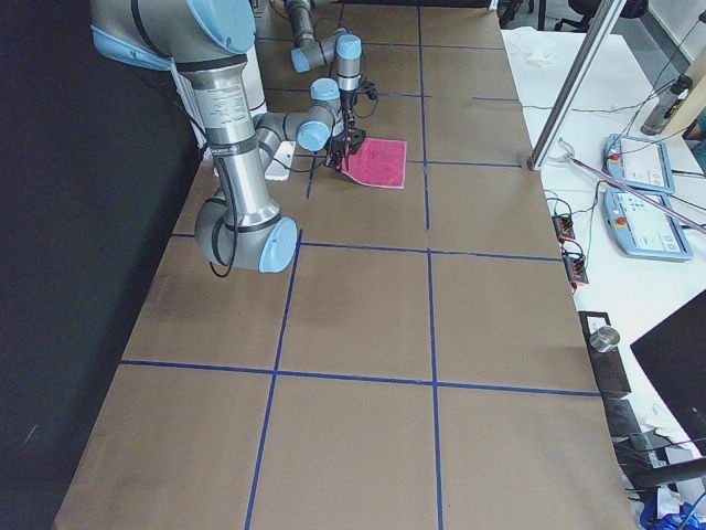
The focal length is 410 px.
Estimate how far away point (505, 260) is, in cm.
122.0
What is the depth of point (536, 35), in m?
2.176
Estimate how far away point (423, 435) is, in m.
0.937
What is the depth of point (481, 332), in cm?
108.6
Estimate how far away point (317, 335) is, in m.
1.081
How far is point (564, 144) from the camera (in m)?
1.679
